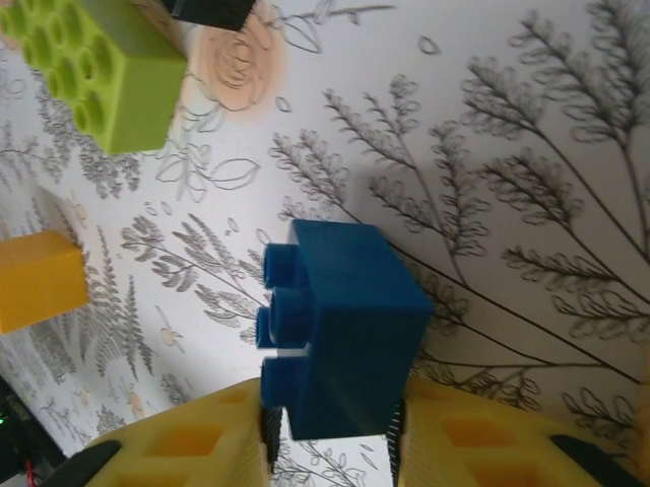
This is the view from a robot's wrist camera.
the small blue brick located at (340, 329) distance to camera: 63 millimetres
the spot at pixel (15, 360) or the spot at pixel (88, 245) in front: the spot at pixel (88, 245)
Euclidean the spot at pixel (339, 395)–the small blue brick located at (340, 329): 15 millimetres
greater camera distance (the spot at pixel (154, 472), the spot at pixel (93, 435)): the spot at pixel (93, 435)
